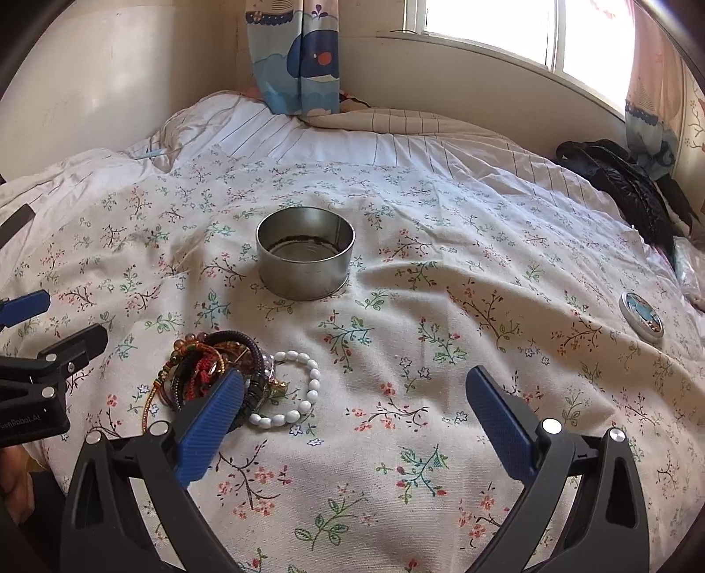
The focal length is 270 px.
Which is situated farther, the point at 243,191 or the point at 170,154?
the point at 170,154

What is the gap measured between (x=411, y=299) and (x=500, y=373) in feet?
0.350

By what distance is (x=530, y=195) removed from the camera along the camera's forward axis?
485 mm

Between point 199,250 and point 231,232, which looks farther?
point 231,232

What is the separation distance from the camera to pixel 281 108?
75.6 cm

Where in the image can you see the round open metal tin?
[305, 260]

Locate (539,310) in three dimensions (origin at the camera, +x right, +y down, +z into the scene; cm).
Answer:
(17.7, 1.4, 21.6)

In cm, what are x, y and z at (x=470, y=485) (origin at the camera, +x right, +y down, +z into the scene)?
(6.9, 11.2, 12.0)

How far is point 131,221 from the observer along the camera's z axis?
32.5 centimetres

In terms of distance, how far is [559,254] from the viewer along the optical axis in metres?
0.303

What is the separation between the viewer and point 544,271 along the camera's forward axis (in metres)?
0.277

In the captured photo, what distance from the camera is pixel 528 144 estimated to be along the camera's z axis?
32.32 inches

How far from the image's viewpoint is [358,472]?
0.130 m

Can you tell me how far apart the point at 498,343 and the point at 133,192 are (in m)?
0.594

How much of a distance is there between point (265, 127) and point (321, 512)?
35.31 inches

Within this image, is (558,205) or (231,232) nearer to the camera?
(231,232)

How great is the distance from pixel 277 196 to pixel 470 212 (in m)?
0.306

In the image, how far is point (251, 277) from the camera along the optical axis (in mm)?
272
